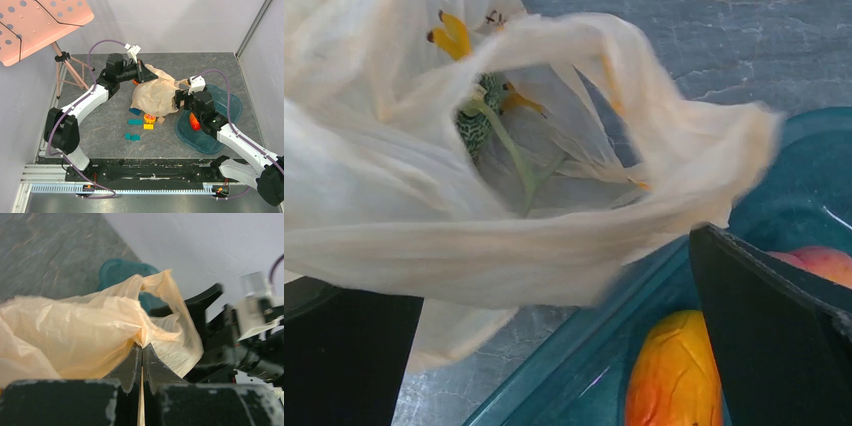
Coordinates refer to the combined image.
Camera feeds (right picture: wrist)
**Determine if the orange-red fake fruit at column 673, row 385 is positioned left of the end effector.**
No

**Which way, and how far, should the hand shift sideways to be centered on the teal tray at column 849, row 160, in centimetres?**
17.9 centimeters right

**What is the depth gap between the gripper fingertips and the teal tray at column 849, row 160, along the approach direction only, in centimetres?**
10.3 centimeters

